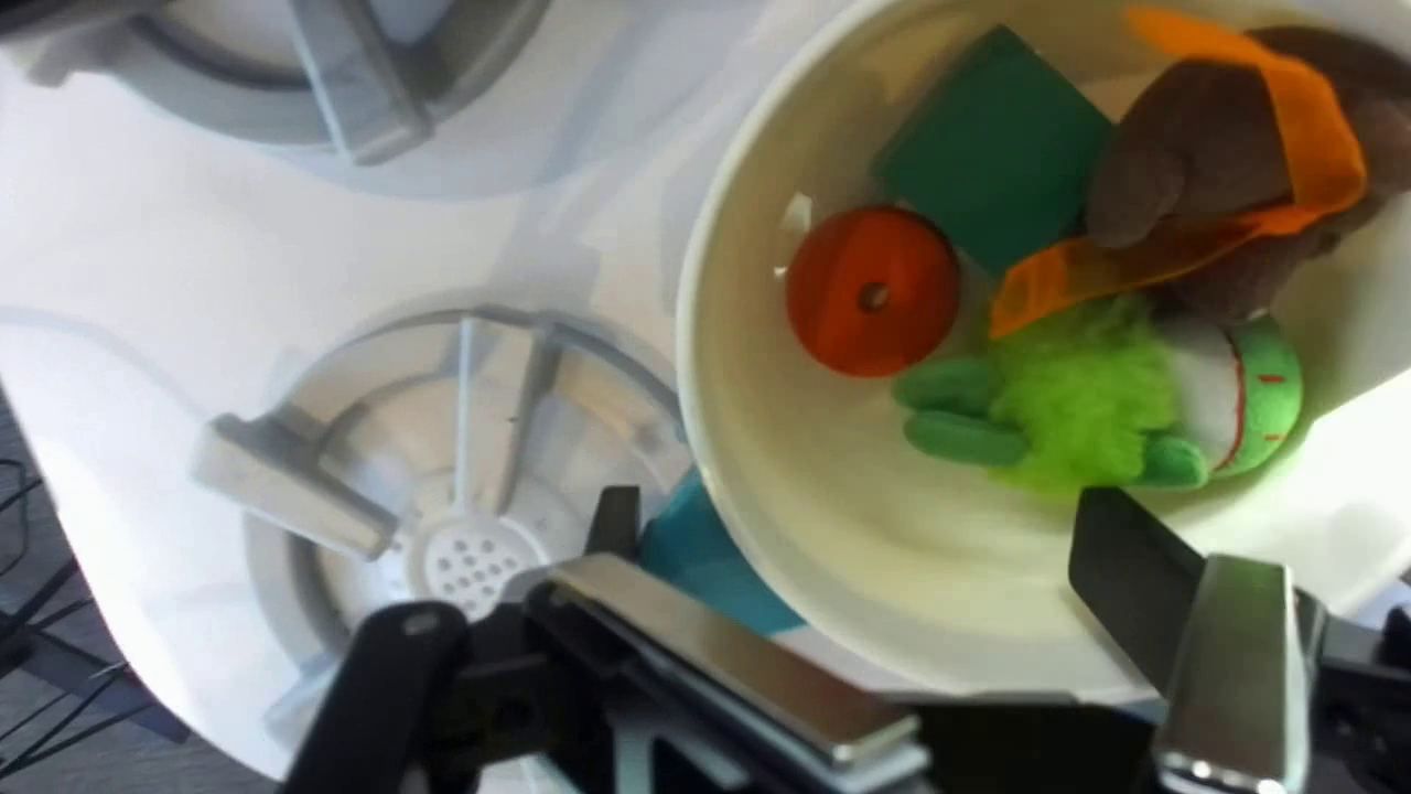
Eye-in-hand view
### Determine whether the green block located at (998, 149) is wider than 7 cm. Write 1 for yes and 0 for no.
0

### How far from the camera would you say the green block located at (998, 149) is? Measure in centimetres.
14.9 cm.

